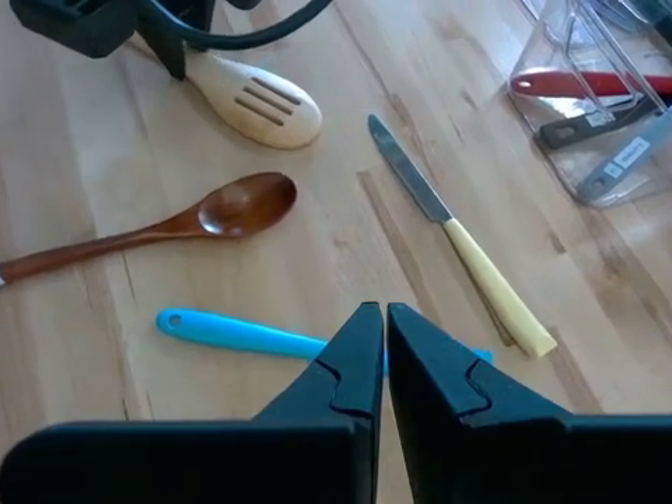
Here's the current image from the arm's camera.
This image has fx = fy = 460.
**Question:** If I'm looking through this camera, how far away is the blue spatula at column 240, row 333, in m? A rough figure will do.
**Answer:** roughly 0.27 m

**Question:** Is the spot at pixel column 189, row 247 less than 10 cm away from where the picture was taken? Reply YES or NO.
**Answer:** NO

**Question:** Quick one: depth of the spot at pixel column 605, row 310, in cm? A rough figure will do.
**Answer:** roughly 32 cm

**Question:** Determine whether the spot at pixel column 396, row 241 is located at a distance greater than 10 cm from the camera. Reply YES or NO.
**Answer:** YES

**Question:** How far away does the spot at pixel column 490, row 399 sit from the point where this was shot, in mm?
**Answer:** roughly 62 mm

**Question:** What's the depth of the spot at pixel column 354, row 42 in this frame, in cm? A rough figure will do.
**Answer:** roughly 39 cm

